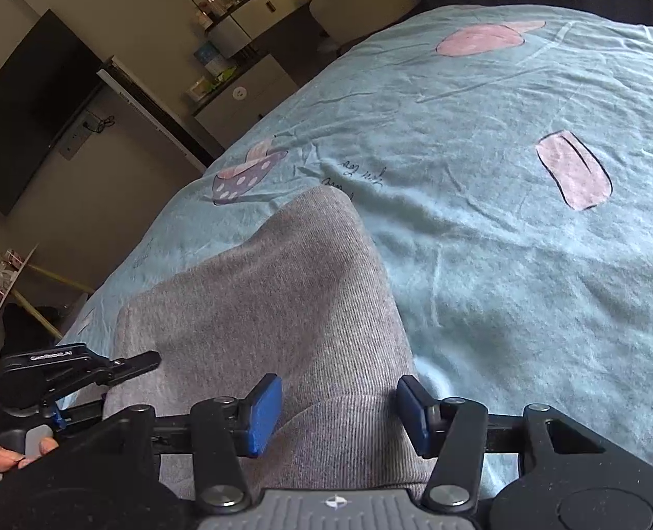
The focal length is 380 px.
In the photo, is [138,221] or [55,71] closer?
[55,71]

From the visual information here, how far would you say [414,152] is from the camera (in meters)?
0.31

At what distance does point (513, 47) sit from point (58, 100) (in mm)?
1903

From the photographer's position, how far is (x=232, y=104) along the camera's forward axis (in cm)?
138.2

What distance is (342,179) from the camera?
0.36m

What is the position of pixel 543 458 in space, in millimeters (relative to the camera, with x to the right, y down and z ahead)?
(43, 37, 60)

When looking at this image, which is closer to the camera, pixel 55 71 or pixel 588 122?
pixel 588 122

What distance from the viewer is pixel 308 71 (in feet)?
4.87

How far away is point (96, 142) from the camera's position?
1625mm

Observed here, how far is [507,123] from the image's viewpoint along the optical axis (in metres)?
0.26

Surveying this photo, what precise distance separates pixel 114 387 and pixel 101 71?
1.60m

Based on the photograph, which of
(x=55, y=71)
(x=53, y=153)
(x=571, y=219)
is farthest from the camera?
(x=53, y=153)

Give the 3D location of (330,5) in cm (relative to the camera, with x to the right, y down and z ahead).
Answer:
(0.7, -91.7, 113.3)

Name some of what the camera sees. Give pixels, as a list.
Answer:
- grey ribbed-knit pants (280, 315)

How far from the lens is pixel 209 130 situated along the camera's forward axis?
1.40 meters

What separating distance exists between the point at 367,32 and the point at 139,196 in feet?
4.44

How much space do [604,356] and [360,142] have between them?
0.31 meters

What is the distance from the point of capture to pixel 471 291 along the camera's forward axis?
19.1 cm
